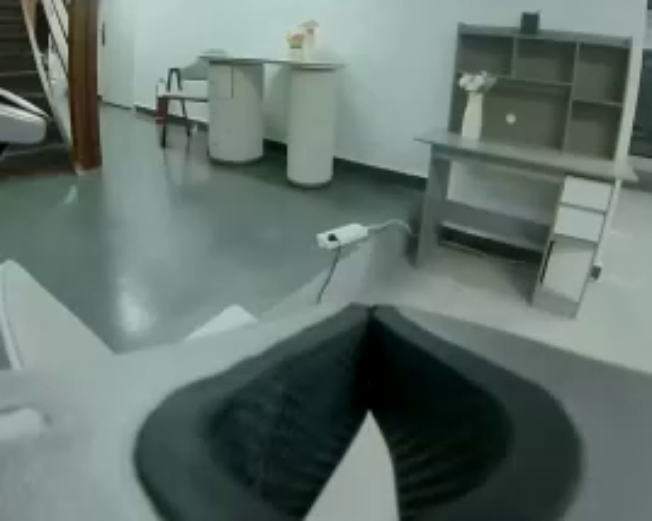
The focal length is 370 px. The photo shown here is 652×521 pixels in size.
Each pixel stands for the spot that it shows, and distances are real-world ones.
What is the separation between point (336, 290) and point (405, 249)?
661 millimetres

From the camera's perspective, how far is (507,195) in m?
1.86

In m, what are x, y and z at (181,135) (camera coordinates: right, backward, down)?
(-1.356, -3.160, -1.071)

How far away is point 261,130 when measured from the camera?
257.2 cm

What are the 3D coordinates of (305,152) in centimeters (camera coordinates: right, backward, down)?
(-13.2, -213.0, -63.2)

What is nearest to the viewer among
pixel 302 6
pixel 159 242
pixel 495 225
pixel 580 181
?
pixel 580 181

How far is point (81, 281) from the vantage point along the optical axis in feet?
4.26

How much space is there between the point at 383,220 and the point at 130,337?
1245mm

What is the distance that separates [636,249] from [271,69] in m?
2.95

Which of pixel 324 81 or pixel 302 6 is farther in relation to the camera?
pixel 302 6

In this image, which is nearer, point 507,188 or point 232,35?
point 507,188

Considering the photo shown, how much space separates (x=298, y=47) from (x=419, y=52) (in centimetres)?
90.2

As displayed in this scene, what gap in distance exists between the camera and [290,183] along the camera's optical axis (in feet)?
7.46

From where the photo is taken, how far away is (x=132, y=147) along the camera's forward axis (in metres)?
2.72

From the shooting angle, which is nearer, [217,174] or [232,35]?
[217,174]

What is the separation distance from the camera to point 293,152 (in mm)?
2162

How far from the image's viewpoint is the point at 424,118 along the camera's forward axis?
2.04 metres

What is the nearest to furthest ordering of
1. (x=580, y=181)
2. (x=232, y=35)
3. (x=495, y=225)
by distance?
(x=580, y=181), (x=495, y=225), (x=232, y=35)

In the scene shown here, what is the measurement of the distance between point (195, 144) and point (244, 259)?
72.58 inches

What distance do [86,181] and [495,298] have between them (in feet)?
7.85

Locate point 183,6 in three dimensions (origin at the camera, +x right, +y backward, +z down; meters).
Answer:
(-1.521, -2.961, -2.391)

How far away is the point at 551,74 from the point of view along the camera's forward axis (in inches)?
58.40

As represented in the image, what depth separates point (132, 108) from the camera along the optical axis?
417.3 centimetres
